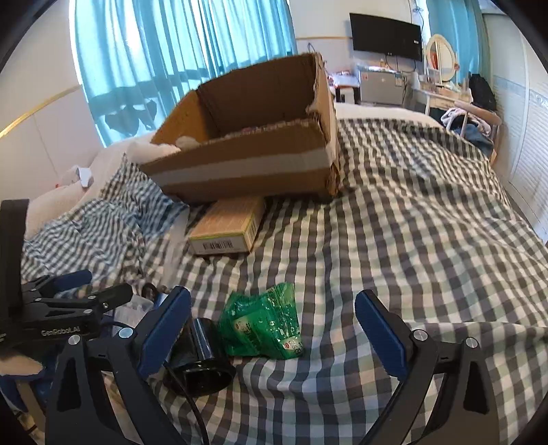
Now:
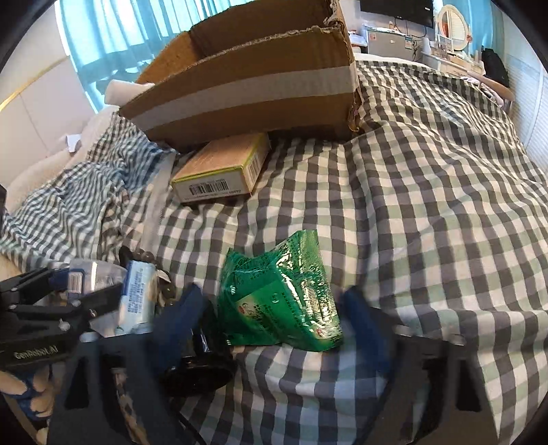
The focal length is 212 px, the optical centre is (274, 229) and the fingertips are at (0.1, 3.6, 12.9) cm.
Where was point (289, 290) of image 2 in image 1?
[270, 316]
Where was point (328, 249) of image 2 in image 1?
[302, 291]
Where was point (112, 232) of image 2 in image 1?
[132, 270]
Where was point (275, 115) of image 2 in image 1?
[269, 184]
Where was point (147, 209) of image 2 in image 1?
[166, 255]
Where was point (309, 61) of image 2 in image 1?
[294, 146]
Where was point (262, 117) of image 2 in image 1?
[259, 185]
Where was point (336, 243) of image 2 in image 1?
[308, 287]
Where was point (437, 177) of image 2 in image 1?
[392, 236]
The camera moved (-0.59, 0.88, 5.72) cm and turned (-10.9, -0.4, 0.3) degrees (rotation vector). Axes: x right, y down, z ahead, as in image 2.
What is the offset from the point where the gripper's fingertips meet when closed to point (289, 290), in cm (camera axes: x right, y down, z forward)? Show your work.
Same point in image 1: (270, 316)
Lens distortion: too large to triangulate
Depth ≈ 9.5 cm
Right of the camera = (x − centre x) × depth / focal length = (289 − 274) × 9.5 / 212 = 0.7 cm
Down from the camera = (y − centre y) × depth / focal length = (290 − 229) × 9.5 / 212 = 2.7 cm
From the fingertips = (right, down, depth) − fingertips = (0.7, 2.7, 9.5) − (0.1, 3.6, 12.9) = (0.6, -0.9, -3.4) cm
Between the fingers? maybe
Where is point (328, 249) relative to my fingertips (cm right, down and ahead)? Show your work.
Same point in image 1: (302, 291)
Lens distortion: small
With the camera's turn undone = (302, 291) rotated by (10.9, 0.4, -0.3) degrees = (303, 249)
Shift in x = 303 − 328 = -25 px
Pixels from centre = 303 − 274 = 29 px
Depth = (focal length × move right − pixels from centre × move ahead) / shift = (212 × (-0.59) − 29 × 5.72) / (-25) = (-125.08 − 165.88) / (-25) = -290.96 / (-25) = 11.6 cm
Right of the camera = (x − centre x) × depth / focal length = (328 − 274) × 11.6 / 212 = 3.0 cm
Down from the camera = (y − centre y) × depth / focal length = (249 − 229) × 11.6 / 212 = 1.1 cm
From the fingertips = (right, down, depth) − fingertips = (3.0, 1.1, 11.6) − (0.1, 3.6, 12.9) = (2.9, -2.5, -1.3) cm
Between the fingers? no
